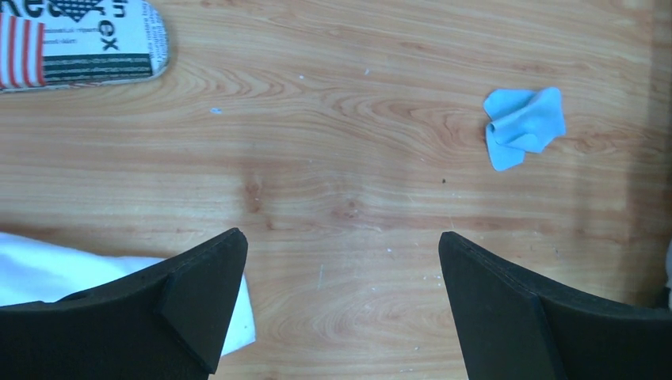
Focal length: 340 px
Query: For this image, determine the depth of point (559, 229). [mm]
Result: The depth of point (559, 229) is 383 millimetres.
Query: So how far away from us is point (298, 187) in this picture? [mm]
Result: The distance from the camera to point (298, 187) is 313 millimetres.
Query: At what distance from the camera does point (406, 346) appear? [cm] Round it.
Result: Measured from the camera, point (406, 346) is 34 centimetres away.
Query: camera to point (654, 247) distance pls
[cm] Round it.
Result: From the lens, point (654, 247) is about 42 centimetres away.
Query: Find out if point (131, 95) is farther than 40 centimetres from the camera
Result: no
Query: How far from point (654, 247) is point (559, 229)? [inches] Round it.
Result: In the real scene, point (559, 229) and point (654, 247) are separated by 6 inches, point to point.
